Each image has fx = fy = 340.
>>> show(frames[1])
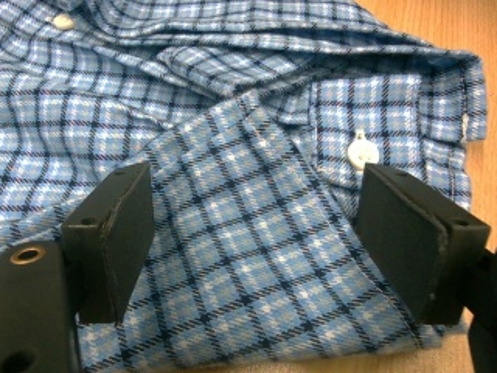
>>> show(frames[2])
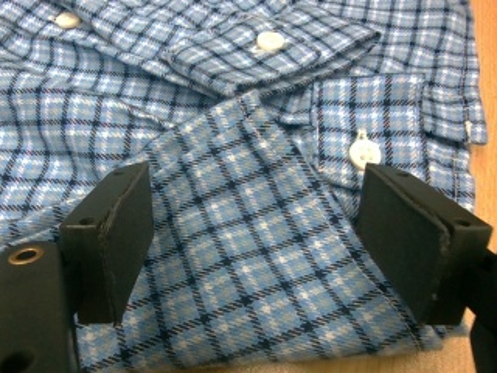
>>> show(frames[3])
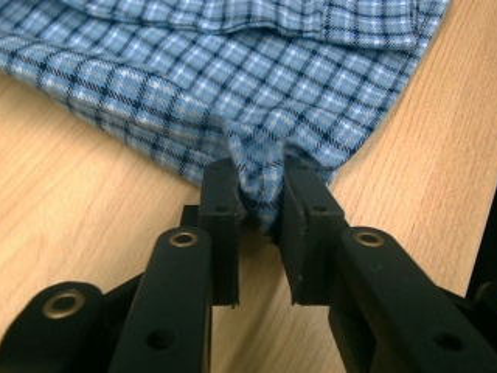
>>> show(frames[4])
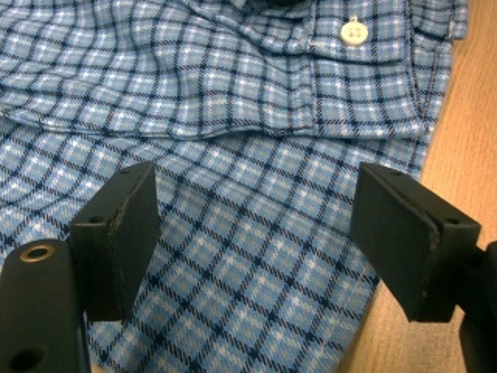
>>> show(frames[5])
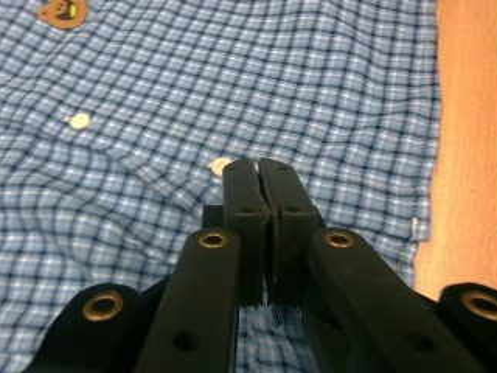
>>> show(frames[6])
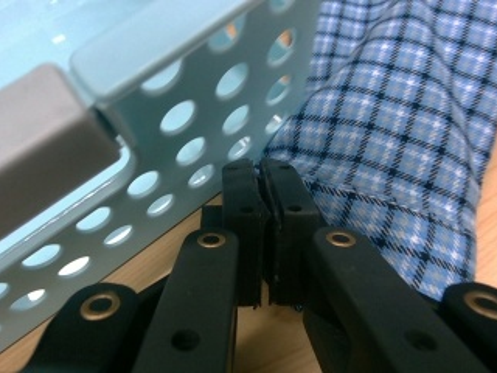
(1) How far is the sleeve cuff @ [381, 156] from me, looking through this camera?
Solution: 12.3cm
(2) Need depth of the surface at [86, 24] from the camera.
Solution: 16.9cm
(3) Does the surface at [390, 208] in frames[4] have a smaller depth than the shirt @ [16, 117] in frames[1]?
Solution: yes
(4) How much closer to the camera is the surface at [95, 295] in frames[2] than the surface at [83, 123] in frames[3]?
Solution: 5.9cm
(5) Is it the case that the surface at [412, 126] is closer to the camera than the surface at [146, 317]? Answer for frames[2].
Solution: no
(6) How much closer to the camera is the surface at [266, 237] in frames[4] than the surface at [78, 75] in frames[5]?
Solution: 8.3cm
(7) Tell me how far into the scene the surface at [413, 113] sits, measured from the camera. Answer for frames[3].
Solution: 13.6cm
